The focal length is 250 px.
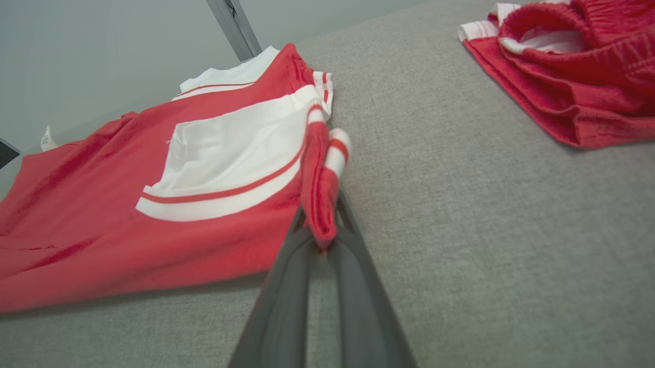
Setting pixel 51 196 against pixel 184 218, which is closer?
pixel 184 218

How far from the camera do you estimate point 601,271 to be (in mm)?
96

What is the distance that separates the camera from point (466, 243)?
116 mm

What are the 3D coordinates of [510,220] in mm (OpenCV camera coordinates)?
(86, 18, 116)

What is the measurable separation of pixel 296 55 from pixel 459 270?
21.2cm

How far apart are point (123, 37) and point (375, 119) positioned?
2.481 ft

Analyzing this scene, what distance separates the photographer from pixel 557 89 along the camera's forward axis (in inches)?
5.30

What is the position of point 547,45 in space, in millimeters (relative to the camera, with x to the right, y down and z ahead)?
(154, -95, 168)

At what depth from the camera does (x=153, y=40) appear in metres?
0.610

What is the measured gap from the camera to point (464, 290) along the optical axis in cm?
10.6

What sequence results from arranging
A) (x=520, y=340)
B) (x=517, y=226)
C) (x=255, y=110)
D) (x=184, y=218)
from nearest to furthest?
1. (x=520, y=340)
2. (x=517, y=226)
3. (x=184, y=218)
4. (x=255, y=110)

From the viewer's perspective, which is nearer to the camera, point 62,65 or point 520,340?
point 520,340

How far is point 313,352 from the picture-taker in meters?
0.105

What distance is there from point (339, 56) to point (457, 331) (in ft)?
0.838

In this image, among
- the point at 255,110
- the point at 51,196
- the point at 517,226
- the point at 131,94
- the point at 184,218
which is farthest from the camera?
the point at 131,94

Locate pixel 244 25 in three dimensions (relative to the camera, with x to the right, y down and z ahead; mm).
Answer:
(-201, -383, 608)

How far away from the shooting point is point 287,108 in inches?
7.43

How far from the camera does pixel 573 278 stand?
0.321 feet

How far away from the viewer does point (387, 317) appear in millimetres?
55

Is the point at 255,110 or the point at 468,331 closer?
the point at 468,331

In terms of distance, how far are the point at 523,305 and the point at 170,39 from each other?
0.804 meters

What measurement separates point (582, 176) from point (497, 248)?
0.059m

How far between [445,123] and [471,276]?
3.72 inches
